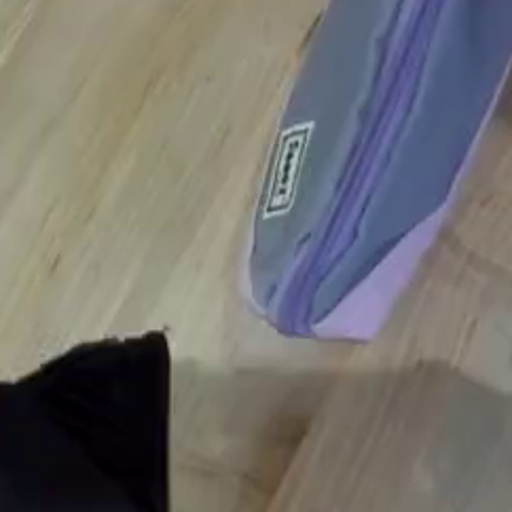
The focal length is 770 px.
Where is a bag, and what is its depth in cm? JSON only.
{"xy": [417, 34], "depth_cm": 27.8}
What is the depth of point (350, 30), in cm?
30.2
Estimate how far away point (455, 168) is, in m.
0.328
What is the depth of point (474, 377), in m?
0.347
